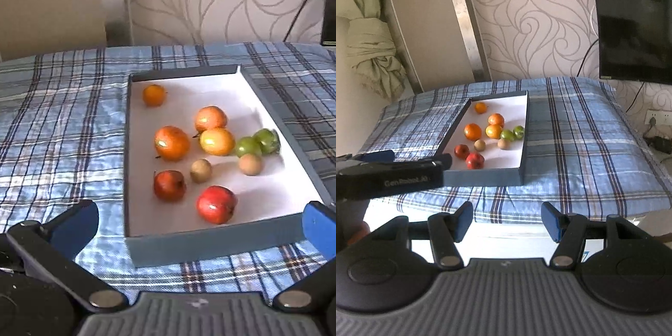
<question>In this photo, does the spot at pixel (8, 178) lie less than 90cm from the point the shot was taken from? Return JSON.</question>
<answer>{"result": true}</answer>
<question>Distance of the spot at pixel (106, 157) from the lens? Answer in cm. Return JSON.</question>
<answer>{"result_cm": 39.3}</answer>
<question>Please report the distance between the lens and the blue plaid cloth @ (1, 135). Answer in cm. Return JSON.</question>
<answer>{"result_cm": 45.0}</answer>
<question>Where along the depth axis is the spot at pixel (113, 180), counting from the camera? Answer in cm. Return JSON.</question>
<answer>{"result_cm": 36.0}</answer>
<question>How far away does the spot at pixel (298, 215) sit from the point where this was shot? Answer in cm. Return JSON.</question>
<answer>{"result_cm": 24.3}</answer>
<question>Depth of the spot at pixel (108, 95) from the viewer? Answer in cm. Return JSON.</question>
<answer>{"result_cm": 50.8}</answer>
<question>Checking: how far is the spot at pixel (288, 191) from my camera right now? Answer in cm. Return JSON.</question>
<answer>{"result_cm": 31.6}</answer>
